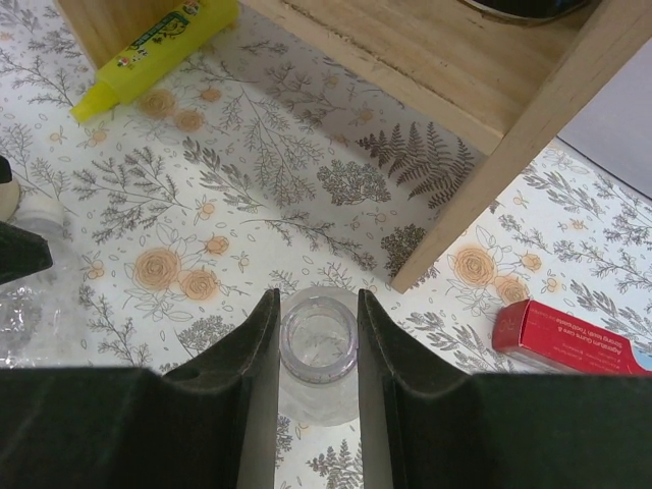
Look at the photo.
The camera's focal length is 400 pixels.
the bottle @ (42, 320) approach depth from fingertips = 0.083 m
the yellow tube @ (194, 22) approach depth from fingertips = 0.367 m
the cap @ (100, 97) approach depth from fingertips = 0.283 m
the bottle @ (42, 320) L/R of the fingertips = Left
